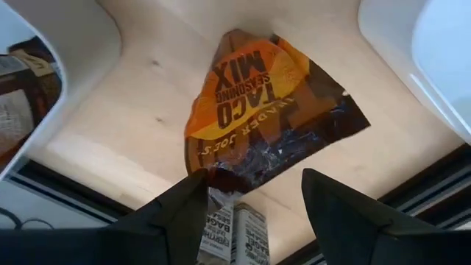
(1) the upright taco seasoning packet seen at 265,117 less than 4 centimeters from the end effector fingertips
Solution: yes
